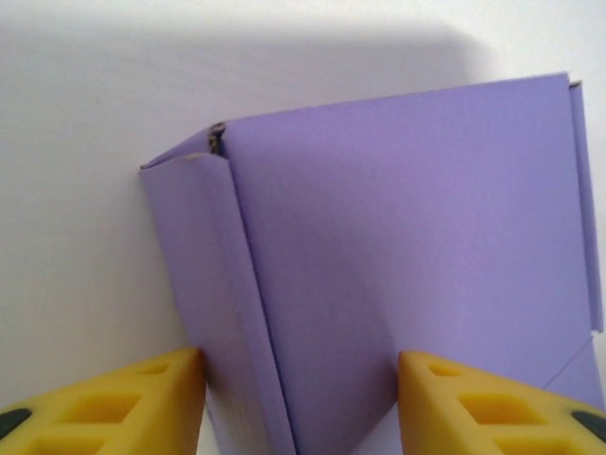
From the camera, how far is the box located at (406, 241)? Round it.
Depth: 10 cm.
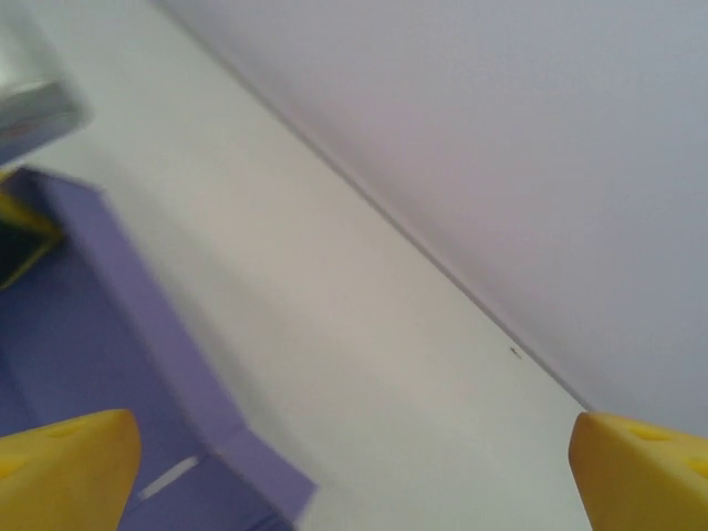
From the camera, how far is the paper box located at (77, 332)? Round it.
Depth: 22 cm.
